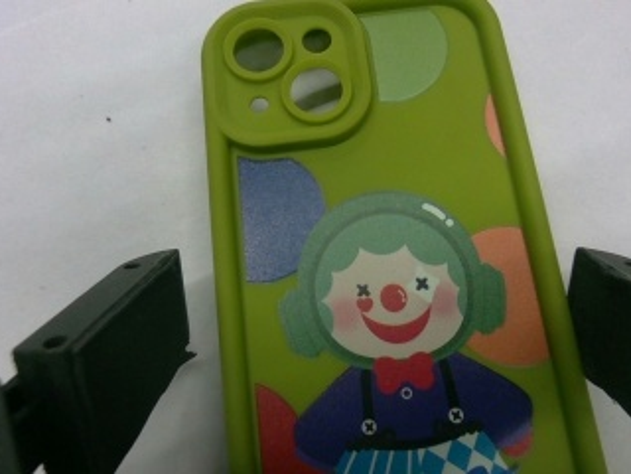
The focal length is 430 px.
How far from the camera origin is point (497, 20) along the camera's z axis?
108 millimetres

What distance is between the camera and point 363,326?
0.313ft

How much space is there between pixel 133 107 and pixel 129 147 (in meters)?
0.012

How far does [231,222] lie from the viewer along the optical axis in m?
0.102

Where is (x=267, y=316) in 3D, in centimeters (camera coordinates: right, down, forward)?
(-1.1, 1.8, 9.8)

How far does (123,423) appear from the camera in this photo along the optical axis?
0.221 feet

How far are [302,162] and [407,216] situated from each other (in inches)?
1.12

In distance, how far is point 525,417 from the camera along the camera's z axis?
9.1 centimetres

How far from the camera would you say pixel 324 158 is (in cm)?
10.5

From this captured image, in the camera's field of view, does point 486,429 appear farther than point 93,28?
No

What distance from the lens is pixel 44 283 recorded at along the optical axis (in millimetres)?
110

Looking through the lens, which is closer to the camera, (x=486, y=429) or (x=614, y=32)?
(x=486, y=429)

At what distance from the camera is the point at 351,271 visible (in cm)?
9.8

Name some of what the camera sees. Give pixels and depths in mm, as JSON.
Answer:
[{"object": "lime-green phone case", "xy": [387, 198], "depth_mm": 101}]

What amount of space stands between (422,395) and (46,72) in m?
0.131

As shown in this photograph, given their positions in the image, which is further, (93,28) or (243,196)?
(93,28)

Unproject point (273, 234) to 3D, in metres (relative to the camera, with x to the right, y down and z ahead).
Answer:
(-0.010, -0.001, 0.102)

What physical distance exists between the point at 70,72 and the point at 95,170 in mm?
31
